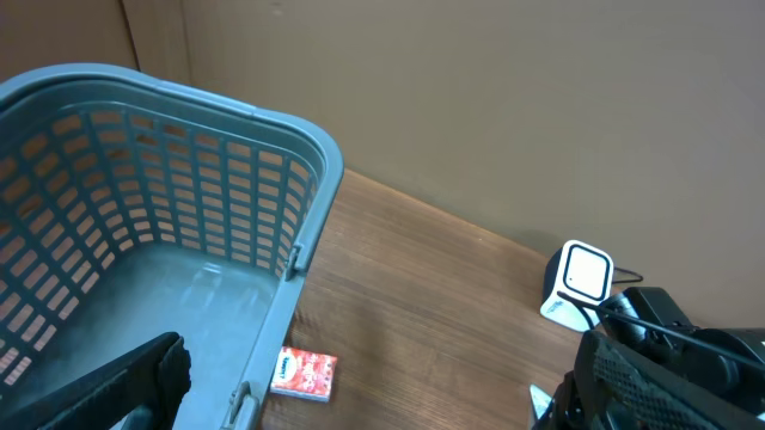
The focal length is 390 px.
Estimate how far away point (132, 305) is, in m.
0.488
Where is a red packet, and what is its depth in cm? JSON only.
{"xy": [304, 372], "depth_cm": 47.5}
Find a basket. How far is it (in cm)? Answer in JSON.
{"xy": [171, 183], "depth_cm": 45.1}
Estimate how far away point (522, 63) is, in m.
0.551
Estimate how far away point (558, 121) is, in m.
0.584
